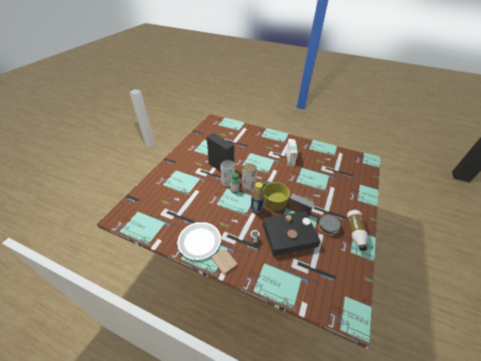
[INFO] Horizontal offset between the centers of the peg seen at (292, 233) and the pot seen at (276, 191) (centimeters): 21.9 cm
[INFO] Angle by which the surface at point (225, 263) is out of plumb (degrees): 89 degrees
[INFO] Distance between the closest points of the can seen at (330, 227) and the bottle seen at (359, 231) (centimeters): 3.9 cm
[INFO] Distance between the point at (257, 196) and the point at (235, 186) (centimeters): 16.5 cm
